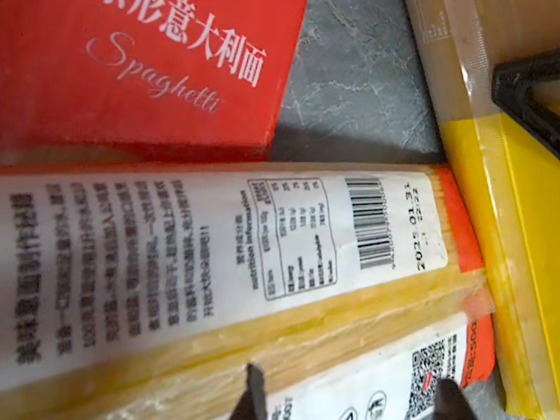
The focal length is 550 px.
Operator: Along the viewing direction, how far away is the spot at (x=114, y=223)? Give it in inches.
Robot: The z-distance from the camera to the spot at (x=114, y=223) is 4.7 in.
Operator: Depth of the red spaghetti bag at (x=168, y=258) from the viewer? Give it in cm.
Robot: The distance from the camera to the red spaghetti bag at (x=168, y=258) is 12.7 cm.
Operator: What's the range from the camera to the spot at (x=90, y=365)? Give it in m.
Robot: In camera coordinates, the spot at (x=90, y=365) has a depth of 0.114 m.
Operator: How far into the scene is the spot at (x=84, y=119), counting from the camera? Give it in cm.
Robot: The spot at (x=84, y=119) is at a depth of 13.4 cm.
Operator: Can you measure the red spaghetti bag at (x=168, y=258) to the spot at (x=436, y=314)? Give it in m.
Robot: The Euclidean distance from the red spaghetti bag at (x=168, y=258) to the spot at (x=436, y=314) measures 0.114 m.
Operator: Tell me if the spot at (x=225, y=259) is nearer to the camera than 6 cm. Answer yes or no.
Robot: no
